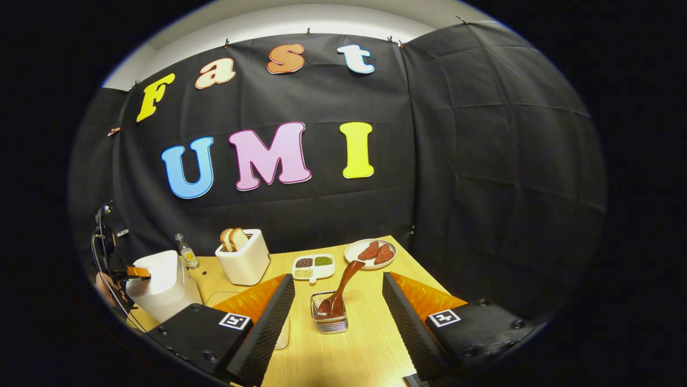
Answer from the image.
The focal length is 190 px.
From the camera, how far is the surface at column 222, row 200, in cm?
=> It's about 71.9 centimeters away.
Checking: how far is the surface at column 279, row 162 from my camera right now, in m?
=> It's about 0.768 meters away.
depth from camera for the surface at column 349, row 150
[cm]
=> About 83.9 centimeters from the camera.
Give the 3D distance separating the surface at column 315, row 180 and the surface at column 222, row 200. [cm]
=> It comes to 46.7 centimeters.
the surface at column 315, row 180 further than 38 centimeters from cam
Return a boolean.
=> True
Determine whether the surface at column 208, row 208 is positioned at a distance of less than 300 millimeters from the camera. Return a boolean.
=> False
